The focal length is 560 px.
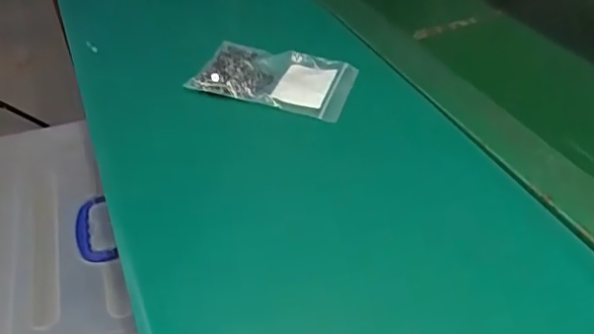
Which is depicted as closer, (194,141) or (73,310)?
(73,310)

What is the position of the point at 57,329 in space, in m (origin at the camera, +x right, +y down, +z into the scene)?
(-0.333, 0.226, 0.784)

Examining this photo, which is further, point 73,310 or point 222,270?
point 222,270

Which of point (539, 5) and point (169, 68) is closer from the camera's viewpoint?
point (169, 68)

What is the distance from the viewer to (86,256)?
87.4 cm

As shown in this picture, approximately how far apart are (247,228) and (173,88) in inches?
9.77

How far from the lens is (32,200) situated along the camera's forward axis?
1019mm

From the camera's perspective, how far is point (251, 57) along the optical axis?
0.588m

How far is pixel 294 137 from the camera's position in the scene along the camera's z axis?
1.930ft

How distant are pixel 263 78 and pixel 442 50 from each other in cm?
24.9

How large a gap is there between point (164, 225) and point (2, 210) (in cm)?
29.0

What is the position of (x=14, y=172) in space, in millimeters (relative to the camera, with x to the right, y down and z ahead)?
(-542, 11, 1084)

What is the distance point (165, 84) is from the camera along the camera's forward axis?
87.0 centimetres

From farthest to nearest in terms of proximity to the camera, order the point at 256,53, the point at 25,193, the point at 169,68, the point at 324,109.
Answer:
the point at 25,193 > the point at 169,68 > the point at 256,53 > the point at 324,109

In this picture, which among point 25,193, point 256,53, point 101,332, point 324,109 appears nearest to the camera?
point 324,109

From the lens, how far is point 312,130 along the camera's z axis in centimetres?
55.4

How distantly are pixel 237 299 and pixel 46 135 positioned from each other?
1.703 feet

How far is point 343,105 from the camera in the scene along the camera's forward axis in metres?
0.537

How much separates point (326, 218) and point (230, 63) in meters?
0.241

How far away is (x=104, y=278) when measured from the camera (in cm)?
83.4

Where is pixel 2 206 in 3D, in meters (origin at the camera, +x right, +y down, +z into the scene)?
(-0.538, 0.073, 1.031)

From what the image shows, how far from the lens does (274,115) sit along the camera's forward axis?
0.553 m

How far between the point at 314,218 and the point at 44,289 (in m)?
0.433
